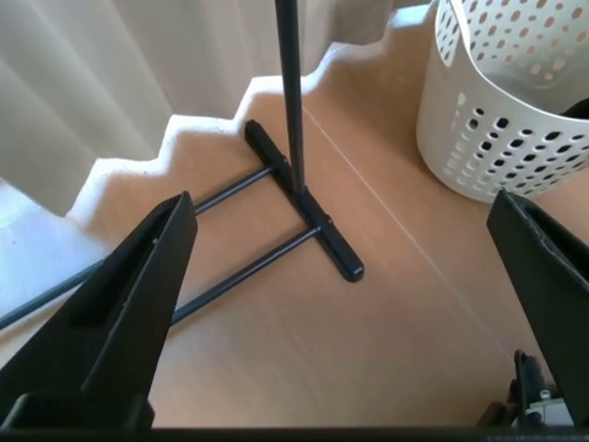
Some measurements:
Of the spot at (379, 77) and the spot at (295, 375), the camera is farther from the spot at (379, 77).
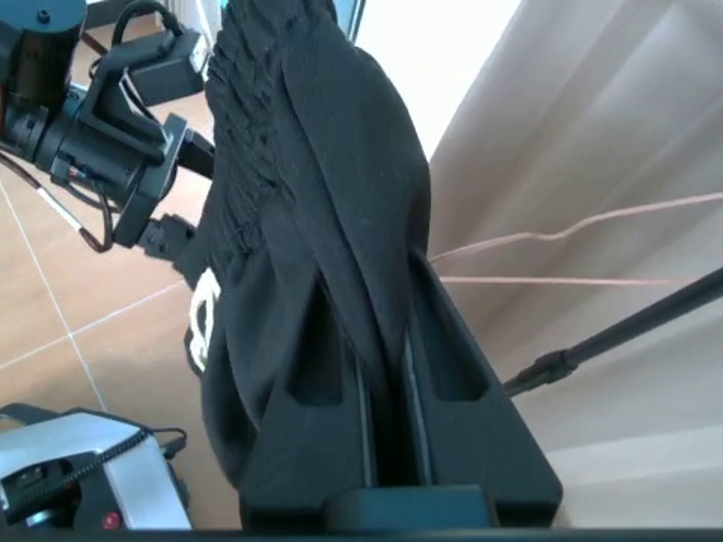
Of the spot at (618, 255) and the spot at (446, 197), the camera is farther from the spot at (446, 197).
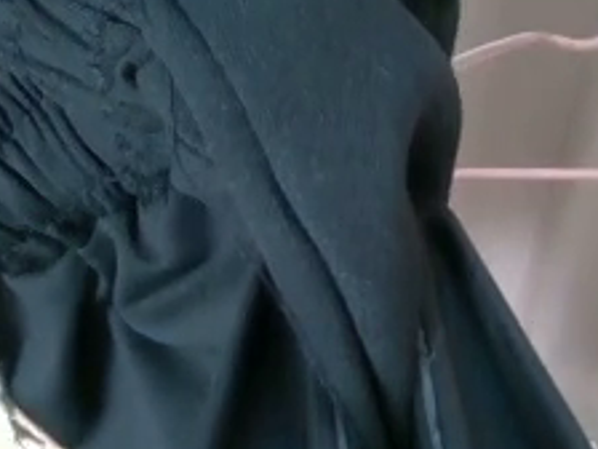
Of the spot at (559, 9) and the spot at (535, 279), the camera is farther from the spot at (535, 279).
